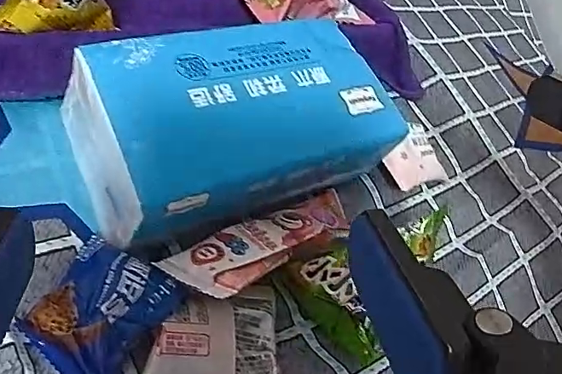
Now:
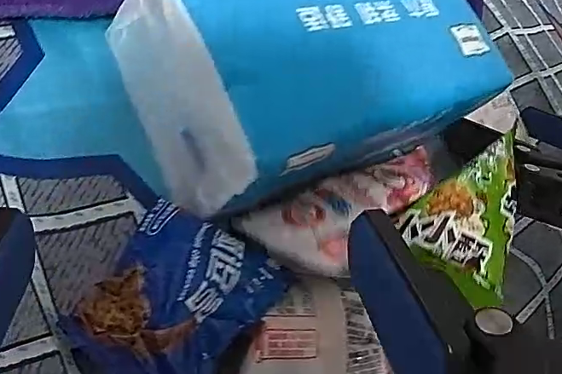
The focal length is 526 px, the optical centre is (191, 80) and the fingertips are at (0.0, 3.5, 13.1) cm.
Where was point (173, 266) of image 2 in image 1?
[95, 283]
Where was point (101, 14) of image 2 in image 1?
[54, 96]
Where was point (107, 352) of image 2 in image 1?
[48, 345]
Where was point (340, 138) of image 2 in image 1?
[215, 188]
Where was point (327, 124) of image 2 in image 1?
[205, 179]
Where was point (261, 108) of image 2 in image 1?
[150, 169]
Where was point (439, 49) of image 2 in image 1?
[325, 112]
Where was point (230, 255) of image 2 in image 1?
[137, 275]
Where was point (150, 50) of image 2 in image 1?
[84, 125]
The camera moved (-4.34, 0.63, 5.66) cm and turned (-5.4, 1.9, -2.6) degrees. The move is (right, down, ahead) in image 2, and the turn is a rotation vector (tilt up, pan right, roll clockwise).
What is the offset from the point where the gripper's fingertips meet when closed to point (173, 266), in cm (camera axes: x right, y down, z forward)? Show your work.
Same point in image 1: (95, 283)
Lens distortion: too large to triangulate
Depth by eye ≈ 14.7 cm
Right of the camera ≈ -0.5 cm
Down from the camera ≈ 5.4 cm
From the fingertips = (right, down, depth) - fingertips = (-0.5, 5.4, 14.7) - (0.0, 3.5, 13.1) = (-0.5, 1.9, 1.6) cm
Would closing now pinch that exact spot? no
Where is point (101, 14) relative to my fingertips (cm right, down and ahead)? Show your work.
Same point in image 1: (54, 96)
Lens distortion: small
Without the rotation = (54, 96) rotated by (5.4, -1.9, 2.6) degrees = (35, 40)
Shift in x = 35 - 101 = -66 px
Pixels from centre = 35 - 191 = -156 px
Depth = (focal length * move right - pixels from centre * move ahead) / shift = (526 * (-4.34) - (-156) * 5.66) / (-66) = (-2282.84 - (-882.96)) / (-66) = -1399.88 / (-66) = 21.2 cm
Right of the camera = (x - centre x) * depth / focal length = (101 - 191) * 21.2 / 526 = -3.6 cm
Down from the camera = (y - centre y) * depth / focal length = (14 - 80) * 21.2 / 526 = -2.7 cm
From the fingertips = (right, down, depth) - fingertips = (-3.6, -2.7, 21.2) - (0.0, 3.5, 13.1) = (-3.6, -6.2, 8.1) cm
Would closing now pinch that exact spot? no
